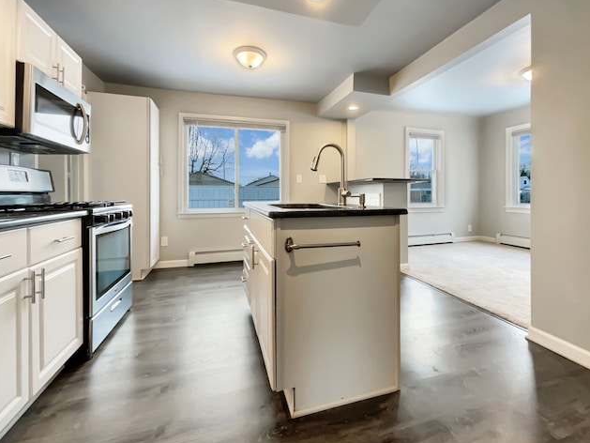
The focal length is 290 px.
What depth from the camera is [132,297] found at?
2707 mm

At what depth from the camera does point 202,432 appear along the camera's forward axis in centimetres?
117

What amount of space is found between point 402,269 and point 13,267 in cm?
358

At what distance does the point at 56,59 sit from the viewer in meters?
1.93

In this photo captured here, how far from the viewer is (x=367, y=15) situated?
2.24 metres

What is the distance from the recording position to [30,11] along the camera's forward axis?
1662 mm

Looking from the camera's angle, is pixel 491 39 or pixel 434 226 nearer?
pixel 491 39

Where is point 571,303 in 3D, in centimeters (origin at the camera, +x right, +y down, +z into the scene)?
(164, 49, 170)

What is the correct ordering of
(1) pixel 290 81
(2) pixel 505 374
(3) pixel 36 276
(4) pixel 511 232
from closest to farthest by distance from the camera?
(3) pixel 36 276 < (2) pixel 505 374 < (1) pixel 290 81 < (4) pixel 511 232

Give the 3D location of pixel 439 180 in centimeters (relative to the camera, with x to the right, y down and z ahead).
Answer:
(293, -83, 584)

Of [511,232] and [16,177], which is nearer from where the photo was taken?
[16,177]

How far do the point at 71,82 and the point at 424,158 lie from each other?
222 inches

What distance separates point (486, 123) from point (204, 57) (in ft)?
18.5

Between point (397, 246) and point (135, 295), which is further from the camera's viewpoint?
point (135, 295)

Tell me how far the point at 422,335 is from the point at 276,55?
2953 millimetres

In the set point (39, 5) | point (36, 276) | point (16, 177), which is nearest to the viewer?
point (36, 276)

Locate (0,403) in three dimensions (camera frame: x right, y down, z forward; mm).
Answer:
(-1071, 660, 1044)

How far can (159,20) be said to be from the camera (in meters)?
2.45

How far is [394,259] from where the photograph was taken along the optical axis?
141 centimetres

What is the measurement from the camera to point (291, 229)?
1.24m

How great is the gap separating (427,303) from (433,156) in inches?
166

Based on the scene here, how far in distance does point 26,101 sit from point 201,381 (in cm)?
177

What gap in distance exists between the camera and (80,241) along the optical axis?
5.35 ft
